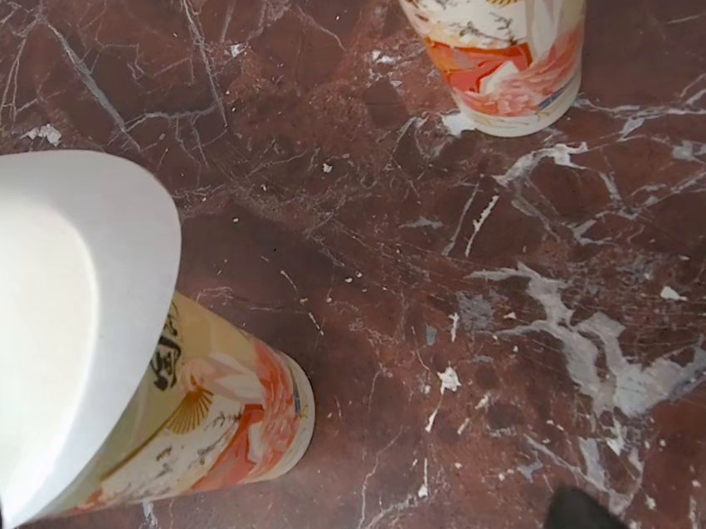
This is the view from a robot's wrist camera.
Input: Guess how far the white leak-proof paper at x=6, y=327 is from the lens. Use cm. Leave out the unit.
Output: 14.0
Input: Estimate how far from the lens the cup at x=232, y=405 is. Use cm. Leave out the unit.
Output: 20.4
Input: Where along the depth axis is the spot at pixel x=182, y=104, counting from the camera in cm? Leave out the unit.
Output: 38.5
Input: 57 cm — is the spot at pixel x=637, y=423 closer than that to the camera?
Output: Yes
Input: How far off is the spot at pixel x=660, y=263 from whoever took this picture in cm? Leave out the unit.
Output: 25.9
